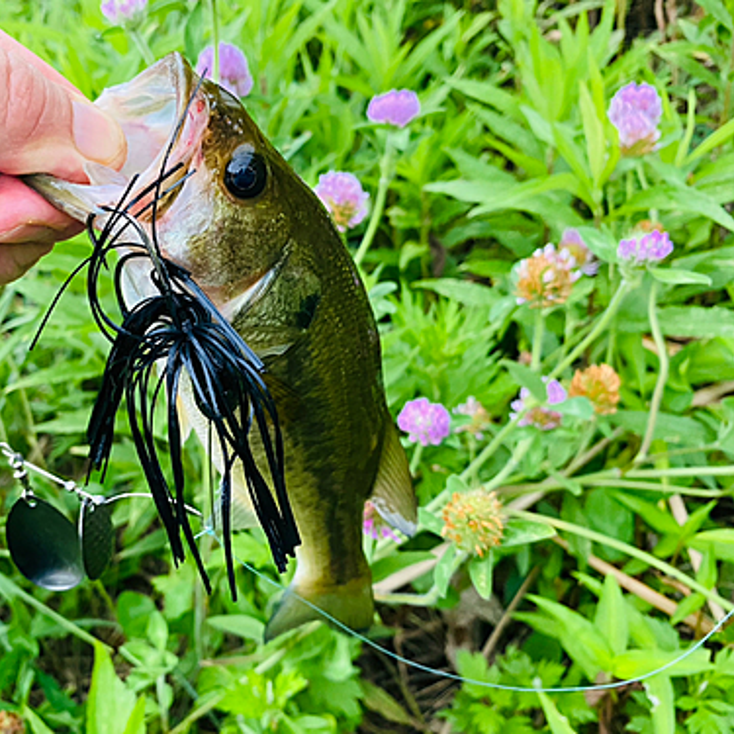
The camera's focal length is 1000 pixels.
the lure wire arm at x=65, y=484 distance from viewpoint ... 10.8 in.
camera depth of the fishing lure at x=143, y=380 ... 8.8 in.
the spot at pixel x=6, y=83 z-depth ... 9.3 in.
the spot at pixel x=347, y=592 distance from viewpoint ... 11.6 in.
the spot at pixel x=26, y=549 camera range ... 11.5 in.
the spot at pixel x=177, y=333 distance from lens ... 8.2 in.
